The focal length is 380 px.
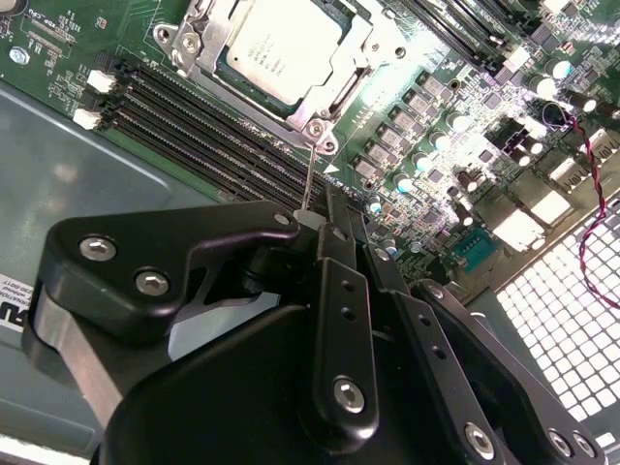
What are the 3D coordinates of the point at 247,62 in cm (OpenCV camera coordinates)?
(-2.8, -7.6, 17.3)

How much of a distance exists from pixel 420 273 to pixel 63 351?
21.4 cm

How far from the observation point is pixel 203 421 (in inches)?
2.22

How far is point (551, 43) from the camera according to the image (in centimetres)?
17.7

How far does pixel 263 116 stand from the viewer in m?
0.19

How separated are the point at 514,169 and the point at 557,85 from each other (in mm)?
45

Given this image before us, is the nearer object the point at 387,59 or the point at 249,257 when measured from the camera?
the point at 249,257

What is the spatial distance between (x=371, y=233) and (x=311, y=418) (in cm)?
17.5

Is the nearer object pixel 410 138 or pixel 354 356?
pixel 354 356

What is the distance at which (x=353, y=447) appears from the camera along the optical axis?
6.0 cm

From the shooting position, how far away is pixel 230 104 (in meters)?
0.19

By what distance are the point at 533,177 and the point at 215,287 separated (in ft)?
0.59

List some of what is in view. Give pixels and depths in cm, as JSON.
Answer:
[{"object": "cpu", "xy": [276, 44], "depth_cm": 16.9}]

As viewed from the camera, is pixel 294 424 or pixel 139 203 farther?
pixel 139 203

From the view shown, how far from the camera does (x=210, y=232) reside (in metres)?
0.09

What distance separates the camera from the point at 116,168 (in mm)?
195

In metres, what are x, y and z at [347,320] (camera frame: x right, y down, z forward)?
(0.008, 0.019, 0.083)

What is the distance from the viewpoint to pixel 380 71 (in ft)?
0.60
